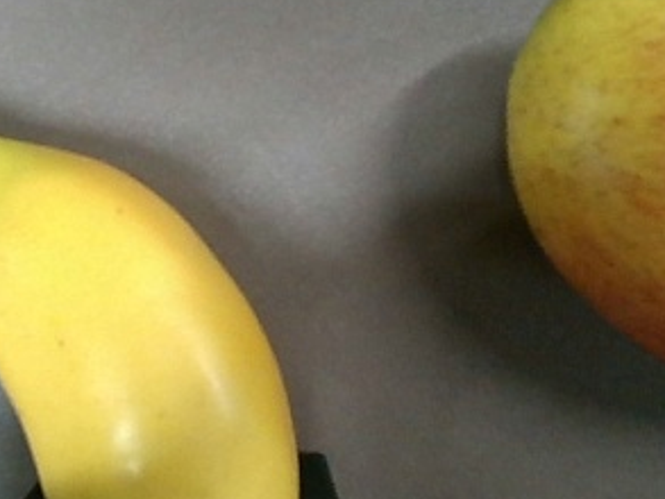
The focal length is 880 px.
What distance is there between the banana at x=121, y=418 and point x=579, y=454?
A: 8.7 cm
B: 12.9 cm
Answer:
A
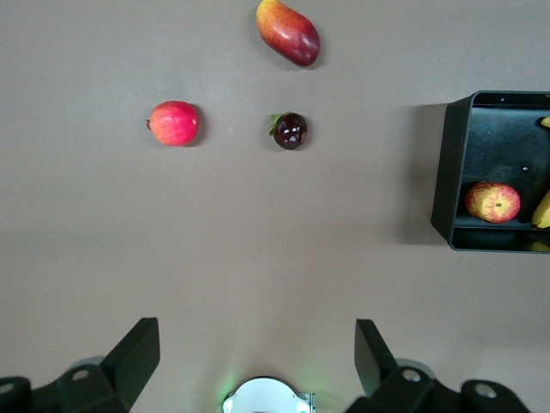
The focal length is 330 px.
What distance is there between the apple at x=493, y=203 and point x=485, y=347?
A: 12.8 cm
B: 32.9 cm
C: 20.5 cm
Answer:
B
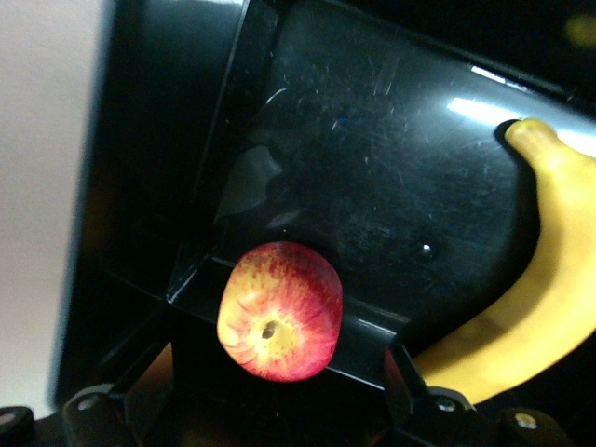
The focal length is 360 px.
What distance is there between the banana at x=531, y=307 and the glossy box floor at x=372, y=139?
A: 12.7 cm
B: 21.3 cm
C: 35.9 cm
Answer:
A
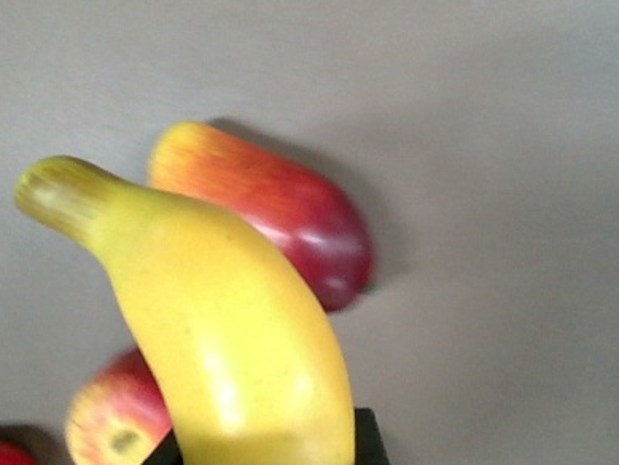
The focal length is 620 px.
What distance is there between the banana at x=217, y=365 and point x=42, y=18?
A: 47.8 cm
B: 27.0 cm
Answer:
B
